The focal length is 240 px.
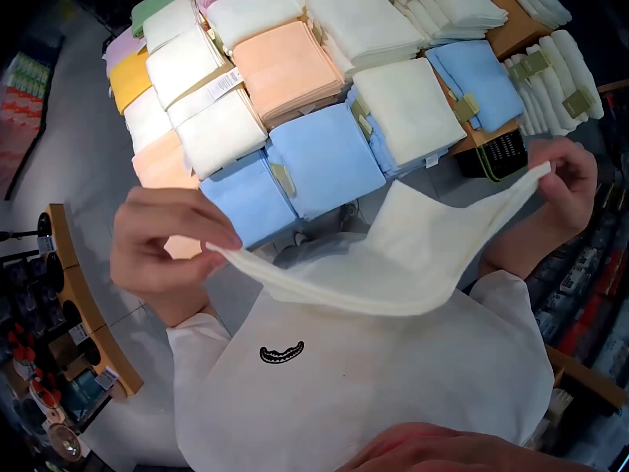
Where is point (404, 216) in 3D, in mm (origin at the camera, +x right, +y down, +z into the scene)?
(153, -34, 390)

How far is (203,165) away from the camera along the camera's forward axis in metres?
0.439

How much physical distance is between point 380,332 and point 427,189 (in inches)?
68.23

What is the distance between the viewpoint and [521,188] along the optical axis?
0.128 metres

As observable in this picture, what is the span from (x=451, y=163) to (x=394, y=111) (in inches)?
64.61

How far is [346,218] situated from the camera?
141.1 centimetres

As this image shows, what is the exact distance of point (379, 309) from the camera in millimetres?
143

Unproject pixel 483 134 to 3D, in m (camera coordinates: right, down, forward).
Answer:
(0.328, -0.205, 0.360)

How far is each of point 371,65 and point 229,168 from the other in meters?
0.355

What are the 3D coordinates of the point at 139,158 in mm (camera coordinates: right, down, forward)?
(-458, -206, 483)

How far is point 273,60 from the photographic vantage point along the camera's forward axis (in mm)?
364

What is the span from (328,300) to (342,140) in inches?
13.83

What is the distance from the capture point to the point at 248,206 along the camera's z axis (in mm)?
512

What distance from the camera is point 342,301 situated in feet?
0.483

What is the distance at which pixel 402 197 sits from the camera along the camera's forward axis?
1.334ft

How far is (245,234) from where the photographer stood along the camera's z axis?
1.695ft
